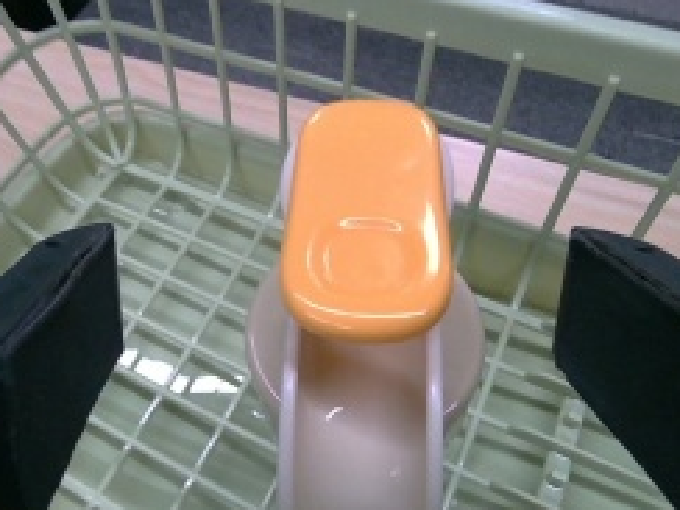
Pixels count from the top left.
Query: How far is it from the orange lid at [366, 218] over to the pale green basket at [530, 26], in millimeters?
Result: around 130 millimeters
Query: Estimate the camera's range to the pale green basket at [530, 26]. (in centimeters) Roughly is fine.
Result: around 19 centimeters
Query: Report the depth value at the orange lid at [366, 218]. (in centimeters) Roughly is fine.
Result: around 9 centimeters
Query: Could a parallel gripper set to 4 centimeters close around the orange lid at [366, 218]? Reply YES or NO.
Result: YES
